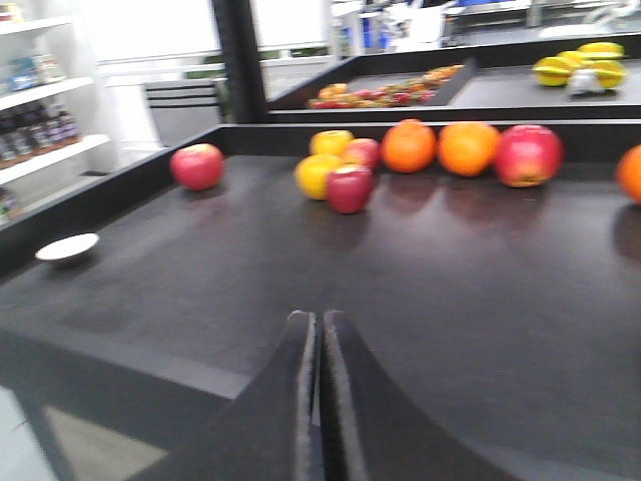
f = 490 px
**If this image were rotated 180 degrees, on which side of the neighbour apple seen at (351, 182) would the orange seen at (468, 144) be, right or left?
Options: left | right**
left

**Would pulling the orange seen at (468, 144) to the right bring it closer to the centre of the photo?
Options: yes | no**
no

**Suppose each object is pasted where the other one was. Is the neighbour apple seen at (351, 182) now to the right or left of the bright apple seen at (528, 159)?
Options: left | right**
right

